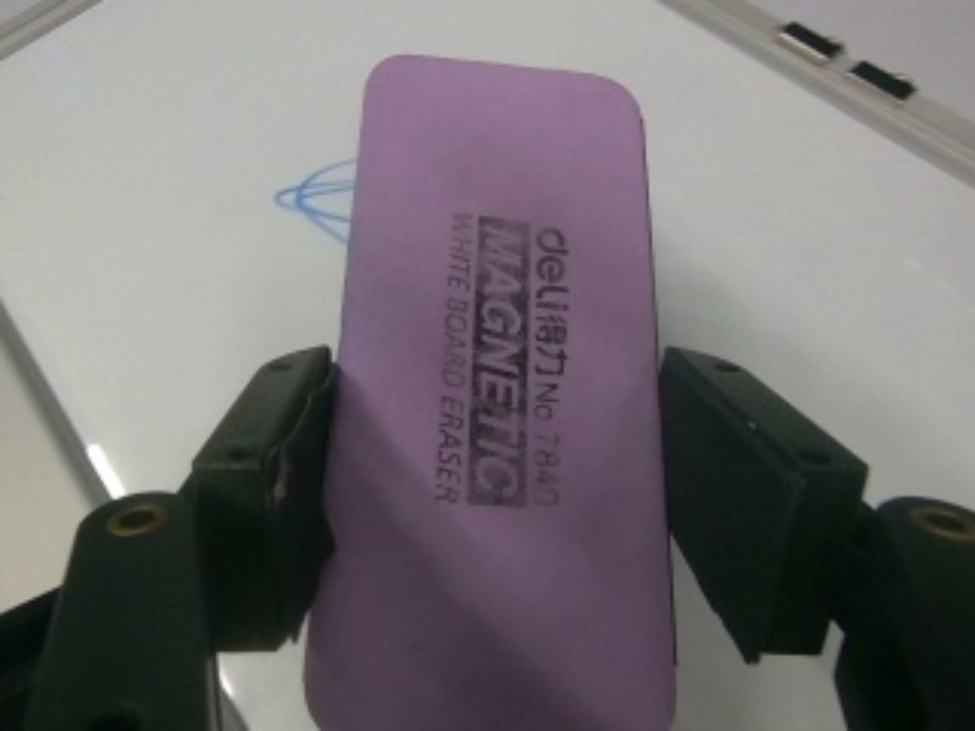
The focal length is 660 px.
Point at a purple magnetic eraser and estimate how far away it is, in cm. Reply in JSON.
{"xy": [489, 625], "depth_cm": 8.3}
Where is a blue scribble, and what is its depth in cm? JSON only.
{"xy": [327, 187], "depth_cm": 21.0}
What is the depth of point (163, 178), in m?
0.221
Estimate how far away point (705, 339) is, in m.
0.172
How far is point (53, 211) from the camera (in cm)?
22.1
